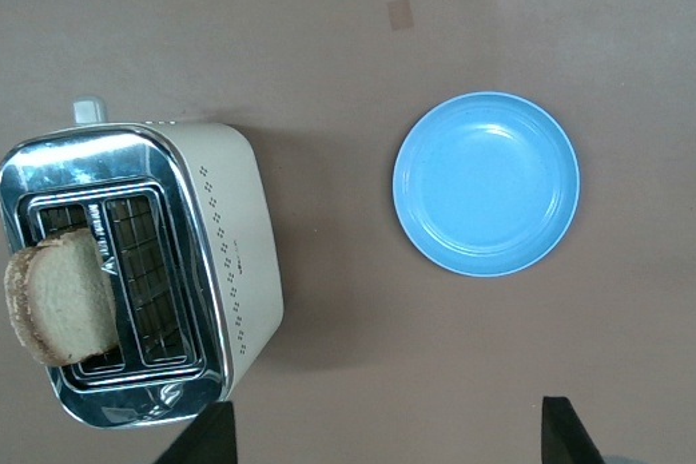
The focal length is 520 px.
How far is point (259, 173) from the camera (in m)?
0.573
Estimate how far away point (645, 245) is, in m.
0.588
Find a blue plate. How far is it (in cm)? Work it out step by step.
Location: (488, 181)
Edges: (393, 184), (579, 184)
Span in pixels = 579 - 393 = 186 px
Actual span ≈ 20.0 cm
Distance from the camera = focal length × actual span / span in pixels = 520 × 20.0 / 186 = 55.9 cm
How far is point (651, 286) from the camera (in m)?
0.597
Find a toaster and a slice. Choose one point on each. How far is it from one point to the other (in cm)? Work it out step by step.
Toaster: pixel (170, 198), depth ≈ 39.6 cm
Slice: pixel (60, 296), depth ≈ 38.7 cm
Gap in the image plane ≈ 10.8 cm
Depth gap = 39.6 - 38.7 = 0.9 cm
Straight-line distance = √(gap in the image plane² + depth gap²) = √(10.8² + 0.9²) = 10.8 cm
